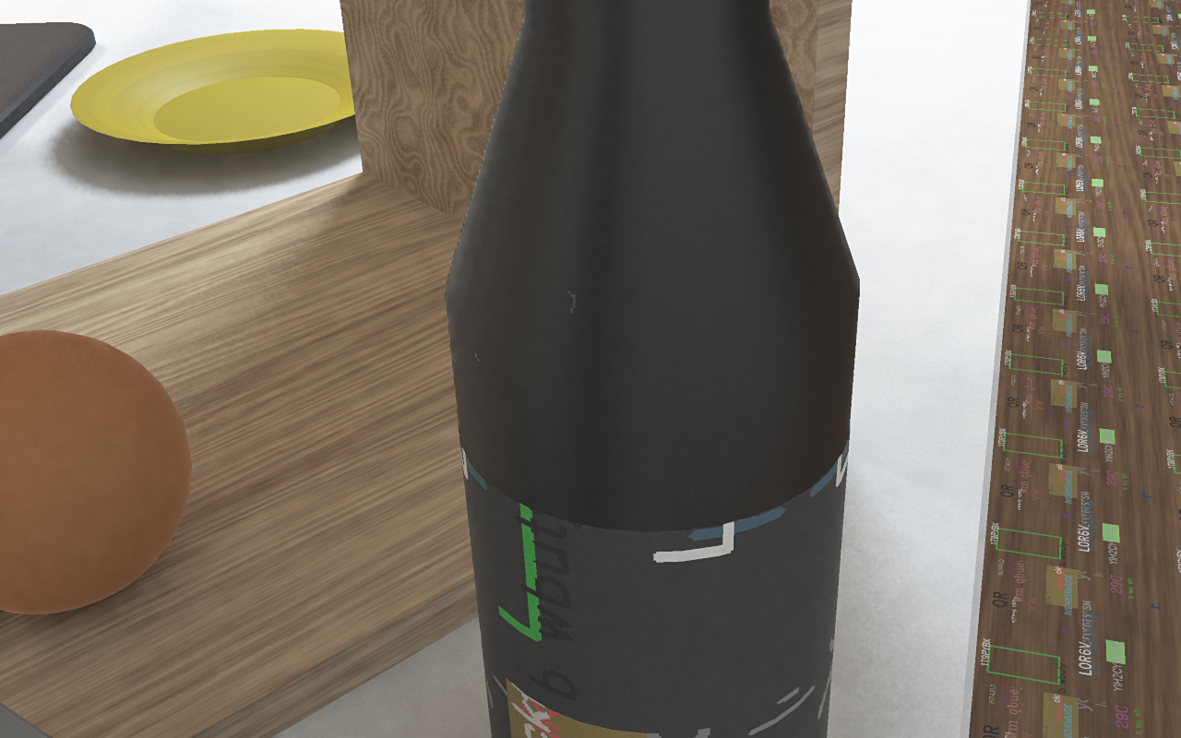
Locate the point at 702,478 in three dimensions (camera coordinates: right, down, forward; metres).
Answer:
(0.015, 0.015, 0.179)

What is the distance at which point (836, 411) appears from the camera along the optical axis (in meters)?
0.190

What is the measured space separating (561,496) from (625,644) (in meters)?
0.026

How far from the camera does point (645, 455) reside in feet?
0.580

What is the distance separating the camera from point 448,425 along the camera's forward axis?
1.282 feet

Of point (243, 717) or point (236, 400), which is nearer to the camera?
point (243, 717)

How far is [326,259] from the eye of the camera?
1.591 feet

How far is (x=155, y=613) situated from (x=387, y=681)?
59mm

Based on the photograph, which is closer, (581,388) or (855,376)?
(581,388)

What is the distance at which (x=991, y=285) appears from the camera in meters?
0.477

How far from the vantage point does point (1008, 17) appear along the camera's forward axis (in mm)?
731

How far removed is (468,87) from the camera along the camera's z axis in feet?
1.543

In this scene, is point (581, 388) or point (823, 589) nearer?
point (581, 388)

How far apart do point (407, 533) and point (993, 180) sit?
12.50 inches

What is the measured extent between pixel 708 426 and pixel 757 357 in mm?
11

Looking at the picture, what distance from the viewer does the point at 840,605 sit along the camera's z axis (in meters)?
0.339

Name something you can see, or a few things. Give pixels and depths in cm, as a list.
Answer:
- plate (223, 91): 66.7 cm

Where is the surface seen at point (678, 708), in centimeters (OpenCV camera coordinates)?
(1.3, 5.0, 20.1)
